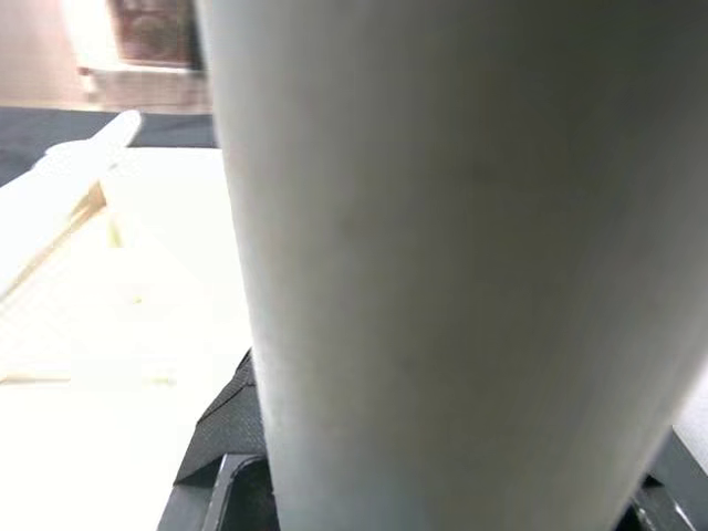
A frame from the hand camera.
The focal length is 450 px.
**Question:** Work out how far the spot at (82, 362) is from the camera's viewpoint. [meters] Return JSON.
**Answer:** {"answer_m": 0.248}

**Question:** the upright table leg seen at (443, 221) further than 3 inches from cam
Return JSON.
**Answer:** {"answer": false}

